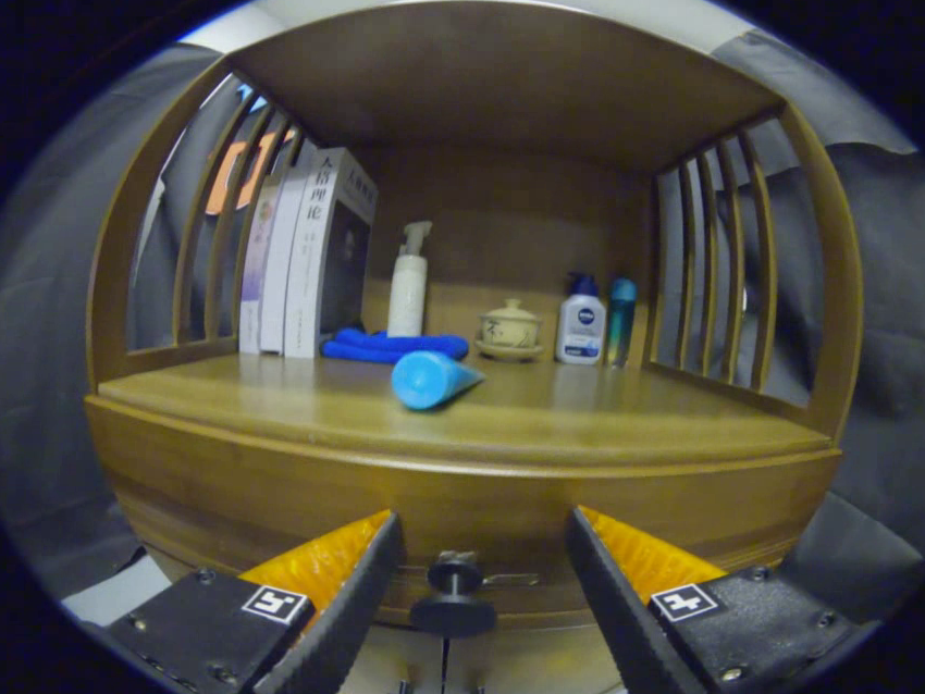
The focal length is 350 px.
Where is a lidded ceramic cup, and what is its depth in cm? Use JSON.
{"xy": [508, 331], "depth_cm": 39.9}
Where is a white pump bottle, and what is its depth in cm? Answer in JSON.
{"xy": [408, 284], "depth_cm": 40.9}
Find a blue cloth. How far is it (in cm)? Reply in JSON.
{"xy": [391, 347], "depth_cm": 33.6}
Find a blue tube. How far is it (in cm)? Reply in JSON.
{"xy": [431, 379], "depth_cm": 17.8}
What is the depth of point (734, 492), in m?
0.142
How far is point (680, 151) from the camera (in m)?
0.320
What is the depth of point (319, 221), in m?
0.296
